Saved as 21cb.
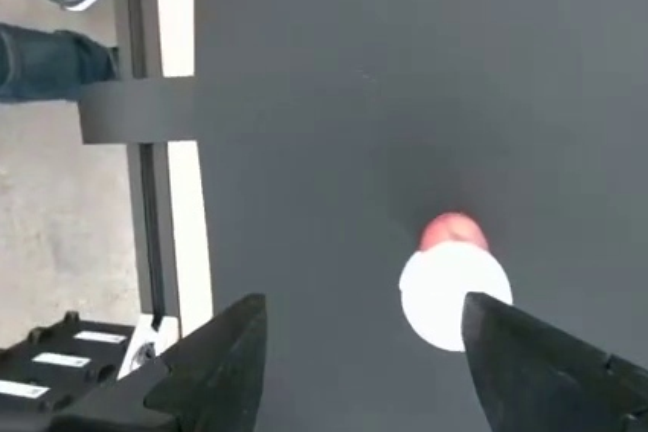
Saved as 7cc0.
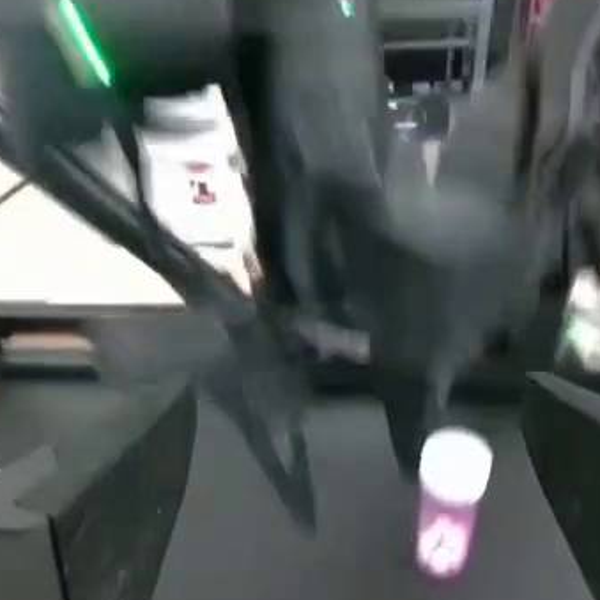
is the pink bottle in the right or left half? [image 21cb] Right.
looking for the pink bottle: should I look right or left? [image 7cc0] Right.
